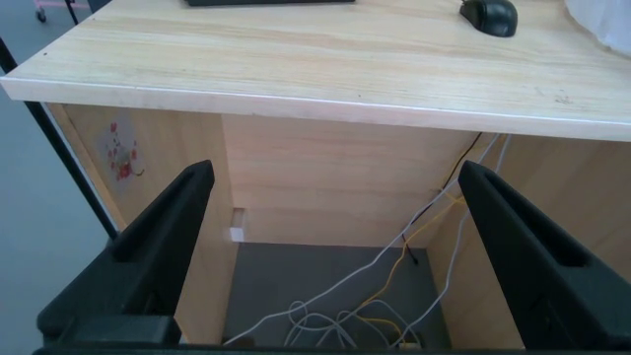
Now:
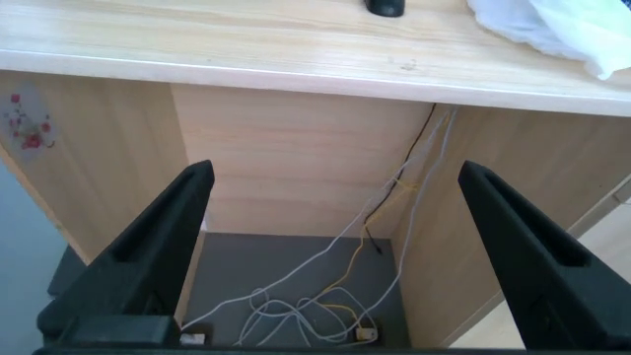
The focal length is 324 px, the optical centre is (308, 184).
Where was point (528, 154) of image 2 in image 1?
[618, 175]
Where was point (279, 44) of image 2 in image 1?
[413, 72]
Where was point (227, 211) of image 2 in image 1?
[264, 222]
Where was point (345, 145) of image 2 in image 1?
[394, 157]
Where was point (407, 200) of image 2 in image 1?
[450, 211]
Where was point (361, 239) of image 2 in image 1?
[403, 249]
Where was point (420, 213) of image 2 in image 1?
[467, 226]
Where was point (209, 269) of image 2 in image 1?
[246, 281]
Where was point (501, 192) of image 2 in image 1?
on the gripper
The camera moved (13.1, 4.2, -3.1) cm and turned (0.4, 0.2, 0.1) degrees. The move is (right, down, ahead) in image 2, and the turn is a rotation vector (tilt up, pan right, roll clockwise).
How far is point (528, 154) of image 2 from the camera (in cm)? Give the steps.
In image 1: (618, 175)
Lens distortion: too large to triangulate
Estimated depth ≈ 57.5 cm
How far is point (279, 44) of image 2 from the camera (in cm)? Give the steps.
In image 1: (413, 72)
Lens distortion: small
Corrected for the turn = (413, 72) rotated by (-0.4, -0.2, -0.1) degrees = (411, 74)
Disparity in x = 411 − 279 = 132 px
Pixels from centre = 411 − 308 = 103 px
Depth = (focal length × move right − pixels from centre × move ahead) / disparity = (324 × 13.1 − 103 × (-3.1)) / 132 = (4244.4 − (-319.3)) / 132 = 4563.7 / 132 = 34.6 cm
